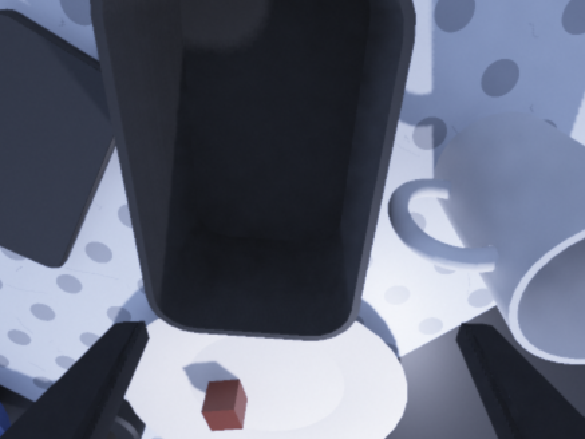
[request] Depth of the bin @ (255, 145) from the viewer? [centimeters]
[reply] 22.4 cm
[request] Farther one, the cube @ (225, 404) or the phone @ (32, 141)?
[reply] the cube
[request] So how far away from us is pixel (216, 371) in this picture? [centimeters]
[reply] 33.1 cm
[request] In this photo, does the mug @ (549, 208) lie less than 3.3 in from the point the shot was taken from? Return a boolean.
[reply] false
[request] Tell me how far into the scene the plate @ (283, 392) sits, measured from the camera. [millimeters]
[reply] 342 mm
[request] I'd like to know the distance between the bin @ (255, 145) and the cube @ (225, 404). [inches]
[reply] 8.6 in
